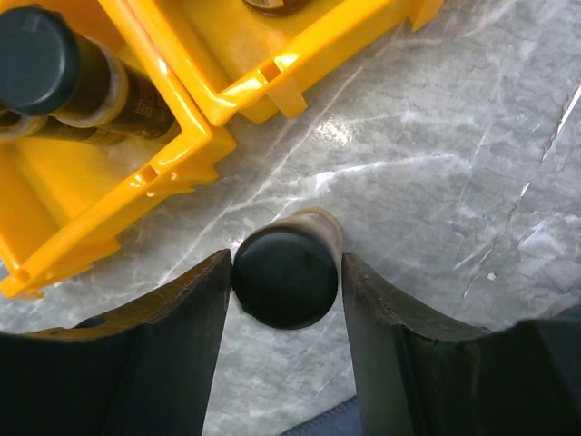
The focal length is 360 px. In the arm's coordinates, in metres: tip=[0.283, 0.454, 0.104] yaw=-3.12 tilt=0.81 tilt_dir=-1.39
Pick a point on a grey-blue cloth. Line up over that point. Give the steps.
Grey-blue cloth: pixel (339, 421)
Where the gripper would land: (284, 260)
Gap right in the image: about 0.019 m
Gap up in the image: about -0.127 m
Image right, in the arm's axes = (cos(yaw), sin(yaw)) = (cos(-3.12), sin(-3.12)) = (-1.000, -0.022)
Image up, in the arm's axes = (-sin(yaw), cos(yaw)) = (0.022, -1.000)
Move = gap right * image right + gap up * image up = 0.019 * (-1.000, -0.022) + (-0.127) * (0.022, -1.000) = (-0.022, 0.127) m
Target = tip + move = (0.283, 0.454) + (-0.022, 0.127) = (0.261, 0.581) m
Distance to move = sqrt((-0.022)^2 + 0.127^2) = 0.129 m
Lined up before the move (within 0.02 m)? 0.129 >= 0.02, so no
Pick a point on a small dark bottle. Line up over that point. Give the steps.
Small dark bottle: pixel (57, 73)
Where the gripper would land: (284, 260)
Gap right in the image: about -0.080 m
Gap up in the image: about 0.073 m
Image right, in the arm's axes = (cos(yaw), sin(yaw)) = (cos(-3.12), sin(-3.12)) = (-1.000, -0.022)
Image up, in the arm's axes = (-sin(yaw), cos(yaw)) = (0.022, -1.000)
Move = gap right * image right + gap up * image up = -0.080 * (-1.000, -0.022) + 0.073 * (0.022, -1.000) = (0.082, -0.071) m
Target = tip + move = (0.283, 0.454) + (0.082, -0.071) = (0.365, 0.383) m
Distance to move = sqrt(0.082^2 + (-0.071)^2) = 0.108 m
Lined up before the move (within 0.02 m)? 0.108 >= 0.02, so no
